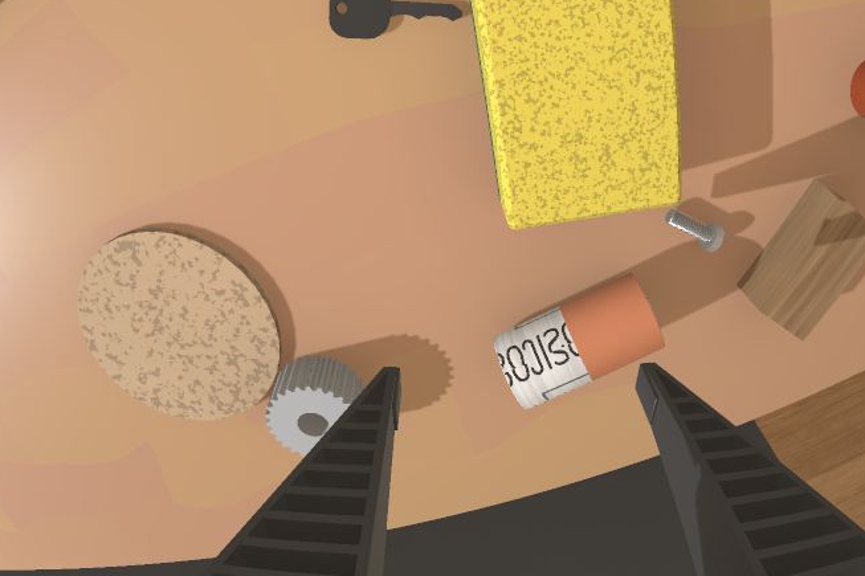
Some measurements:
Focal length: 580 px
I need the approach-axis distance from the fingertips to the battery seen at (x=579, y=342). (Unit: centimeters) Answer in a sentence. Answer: The approach-axis offset between the TCP and the battery seen at (x=579, y=342) is 4.2 cm.
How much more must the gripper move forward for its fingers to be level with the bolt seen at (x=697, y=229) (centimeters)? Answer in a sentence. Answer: The forward distance from the fingertips along the approach axis to the bolt seen at (x=697, y=229) is 6.5 cm.
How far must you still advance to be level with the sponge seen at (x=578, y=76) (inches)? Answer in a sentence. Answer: The forward offset of the sponge seen at (x=578, y=76) from the gripper's fingertips along the gripper's axis is 1.6 in.
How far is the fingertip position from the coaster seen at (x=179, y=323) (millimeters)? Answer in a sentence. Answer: The straight-line distance between the gripper tips and the coaster seen at (x=179, y=323) is 153 mm.
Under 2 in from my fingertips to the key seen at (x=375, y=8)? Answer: Nope.
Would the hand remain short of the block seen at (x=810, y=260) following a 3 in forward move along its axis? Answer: Nope.
